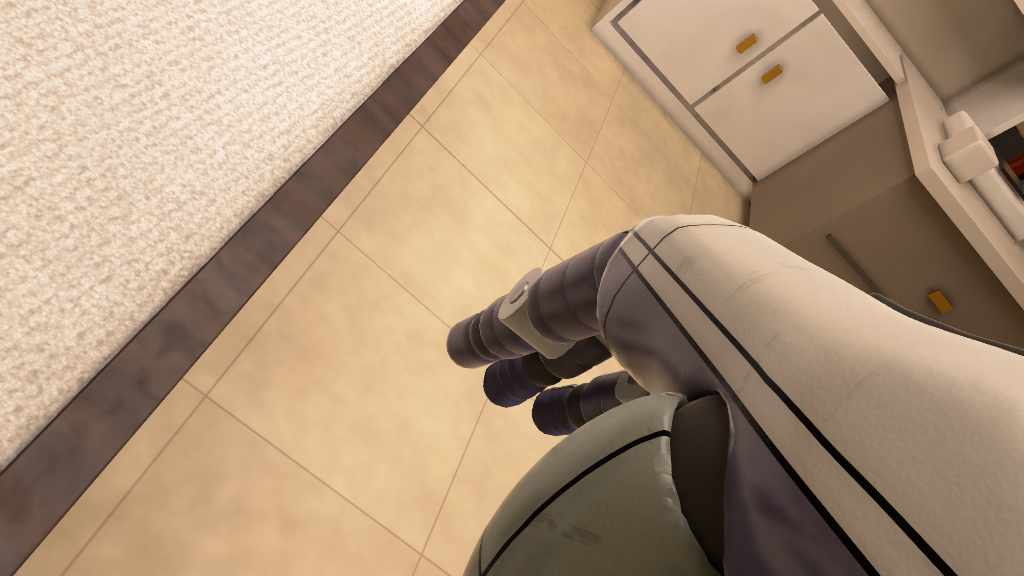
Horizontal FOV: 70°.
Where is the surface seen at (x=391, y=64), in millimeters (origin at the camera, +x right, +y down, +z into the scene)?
(-130, -242, 794)

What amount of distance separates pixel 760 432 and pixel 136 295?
1.659ft

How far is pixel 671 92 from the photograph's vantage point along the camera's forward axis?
3.070m

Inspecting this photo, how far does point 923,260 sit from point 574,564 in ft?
9.409

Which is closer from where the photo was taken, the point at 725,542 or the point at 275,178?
the point at 725,542

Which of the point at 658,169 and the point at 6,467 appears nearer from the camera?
the point at 6,467

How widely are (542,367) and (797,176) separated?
3.022 meters

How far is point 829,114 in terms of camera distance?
2924 mm

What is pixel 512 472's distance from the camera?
5.406ft

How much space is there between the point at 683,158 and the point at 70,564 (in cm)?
259.1

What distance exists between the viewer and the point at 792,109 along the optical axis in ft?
9.689

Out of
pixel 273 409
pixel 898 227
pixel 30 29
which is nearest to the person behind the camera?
pixel 30 29

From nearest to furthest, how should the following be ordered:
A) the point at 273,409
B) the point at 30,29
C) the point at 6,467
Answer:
the point at 6,467
the point at 30,29
the point at 273,409

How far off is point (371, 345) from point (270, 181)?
0.960 metres

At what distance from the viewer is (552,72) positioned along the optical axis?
2624 mm

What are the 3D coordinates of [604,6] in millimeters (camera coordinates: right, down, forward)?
(399, -1213, 3163)

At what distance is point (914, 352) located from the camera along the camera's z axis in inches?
2.73

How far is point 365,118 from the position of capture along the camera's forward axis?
2.337 ft

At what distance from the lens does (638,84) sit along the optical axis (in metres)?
3.082

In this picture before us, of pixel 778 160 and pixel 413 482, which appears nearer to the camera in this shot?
pixel 413 482

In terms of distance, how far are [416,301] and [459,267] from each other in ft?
0.628

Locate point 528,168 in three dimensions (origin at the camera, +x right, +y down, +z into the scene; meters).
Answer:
(0.050, -0.365, 2.243)

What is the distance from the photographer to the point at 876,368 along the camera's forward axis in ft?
0.226
